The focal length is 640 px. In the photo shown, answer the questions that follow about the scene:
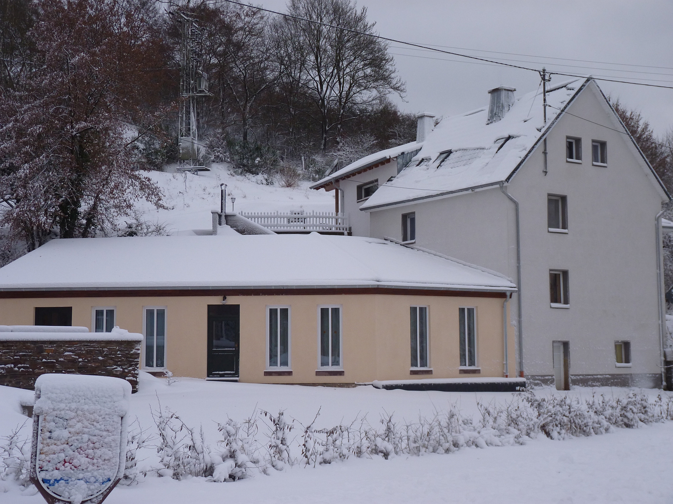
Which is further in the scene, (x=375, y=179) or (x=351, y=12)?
(x=351, y=12)

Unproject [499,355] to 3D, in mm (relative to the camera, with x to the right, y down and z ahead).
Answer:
(4713, 3014, 18656)

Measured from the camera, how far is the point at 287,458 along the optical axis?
309 inches

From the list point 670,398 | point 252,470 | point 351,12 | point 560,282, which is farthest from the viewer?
point 351,12

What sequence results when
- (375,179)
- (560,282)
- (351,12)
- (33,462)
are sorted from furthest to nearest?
(351,12) > (375,179) > (560,282) > (33,462)

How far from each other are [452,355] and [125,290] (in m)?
9.05

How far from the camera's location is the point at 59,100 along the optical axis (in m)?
21.4

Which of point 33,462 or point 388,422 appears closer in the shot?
point 33,462

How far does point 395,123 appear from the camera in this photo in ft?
153

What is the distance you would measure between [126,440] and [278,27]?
42647mm

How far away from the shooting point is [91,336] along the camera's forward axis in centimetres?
1279

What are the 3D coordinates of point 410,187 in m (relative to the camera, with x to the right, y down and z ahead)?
(2.66, -2.34, 23.25)

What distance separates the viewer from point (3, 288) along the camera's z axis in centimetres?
1678

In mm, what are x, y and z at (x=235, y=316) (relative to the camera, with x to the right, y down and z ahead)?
(-2677, 1717, 17062)

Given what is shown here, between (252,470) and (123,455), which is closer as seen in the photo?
(123,455)

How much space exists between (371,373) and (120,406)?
11.7 metres

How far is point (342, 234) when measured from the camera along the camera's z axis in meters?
27.0

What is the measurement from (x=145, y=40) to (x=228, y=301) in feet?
52.1

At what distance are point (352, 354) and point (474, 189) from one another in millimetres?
6963

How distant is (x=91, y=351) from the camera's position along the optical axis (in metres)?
12.8

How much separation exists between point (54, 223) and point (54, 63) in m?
5.38

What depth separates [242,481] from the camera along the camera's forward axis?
6934 mm

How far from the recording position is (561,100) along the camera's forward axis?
21.5 m
